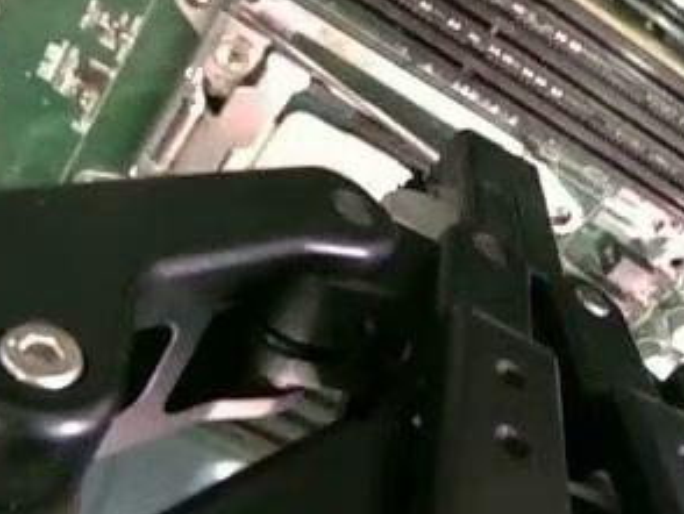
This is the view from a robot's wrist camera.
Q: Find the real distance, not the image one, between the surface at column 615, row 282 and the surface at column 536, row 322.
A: 10.5 centimeters
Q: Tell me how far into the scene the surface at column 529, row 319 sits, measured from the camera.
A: 10.5 centimeters
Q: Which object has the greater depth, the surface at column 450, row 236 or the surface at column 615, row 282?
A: The surface at column 615, row 282
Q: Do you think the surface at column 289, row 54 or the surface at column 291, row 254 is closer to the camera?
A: The surface at column 291, row 254
